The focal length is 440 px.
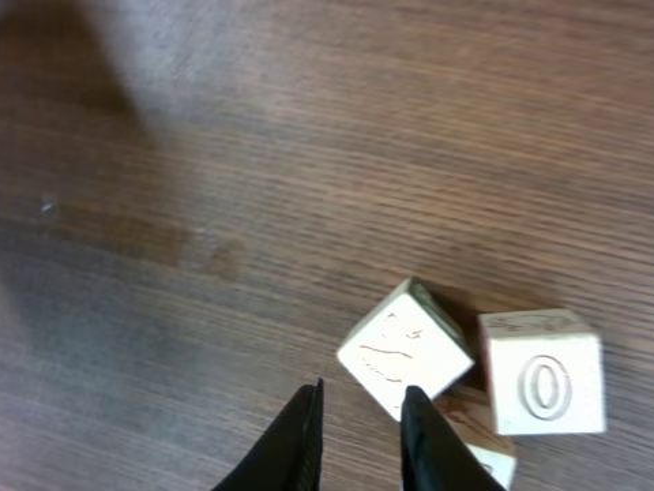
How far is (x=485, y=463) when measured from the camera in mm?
128

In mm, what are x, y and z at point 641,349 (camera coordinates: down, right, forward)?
(35, 106, 140)

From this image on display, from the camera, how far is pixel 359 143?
156mm

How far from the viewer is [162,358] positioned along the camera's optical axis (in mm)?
184

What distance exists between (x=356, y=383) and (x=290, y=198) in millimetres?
73

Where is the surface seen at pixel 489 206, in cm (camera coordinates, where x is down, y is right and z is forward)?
(-1.3, 5.6, 14.7)

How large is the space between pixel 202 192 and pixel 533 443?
153 millimetres

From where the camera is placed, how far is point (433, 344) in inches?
4.99

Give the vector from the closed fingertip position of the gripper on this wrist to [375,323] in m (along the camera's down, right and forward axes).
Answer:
(-0.011, 0.007, 0.036)

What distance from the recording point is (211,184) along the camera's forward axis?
17.2 centimetres

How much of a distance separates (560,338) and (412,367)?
0.043 m

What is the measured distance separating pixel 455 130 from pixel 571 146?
3.8 centimetres

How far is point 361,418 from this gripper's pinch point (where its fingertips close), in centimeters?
7.8

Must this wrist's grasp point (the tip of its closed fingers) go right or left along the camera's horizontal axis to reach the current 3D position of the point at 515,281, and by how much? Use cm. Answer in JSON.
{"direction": "right", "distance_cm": 5.8}

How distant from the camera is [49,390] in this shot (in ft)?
0.654

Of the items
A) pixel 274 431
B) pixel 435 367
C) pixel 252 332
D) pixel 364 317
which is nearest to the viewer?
pixel 274 431

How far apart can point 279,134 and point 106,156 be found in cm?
7.2

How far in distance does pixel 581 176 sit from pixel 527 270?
36mm

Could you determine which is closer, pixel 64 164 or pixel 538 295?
pixel 538 295

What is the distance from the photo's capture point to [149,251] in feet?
0.593

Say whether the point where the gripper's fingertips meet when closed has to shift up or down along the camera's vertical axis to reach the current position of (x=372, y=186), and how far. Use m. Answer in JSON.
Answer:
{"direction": "up", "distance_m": 0.056}

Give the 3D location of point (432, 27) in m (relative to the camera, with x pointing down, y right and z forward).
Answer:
(-0.074, 0.036, 0.147)

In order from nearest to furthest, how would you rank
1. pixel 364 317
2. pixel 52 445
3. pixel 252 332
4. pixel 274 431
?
pixel 274 431 < pixel 364 317 < pixel 252 332 < pixel 52 445

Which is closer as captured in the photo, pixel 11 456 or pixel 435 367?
pixel 435 367

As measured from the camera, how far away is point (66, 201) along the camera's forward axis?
188mm

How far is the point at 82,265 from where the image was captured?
189 mm

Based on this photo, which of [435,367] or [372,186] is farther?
[372,186]
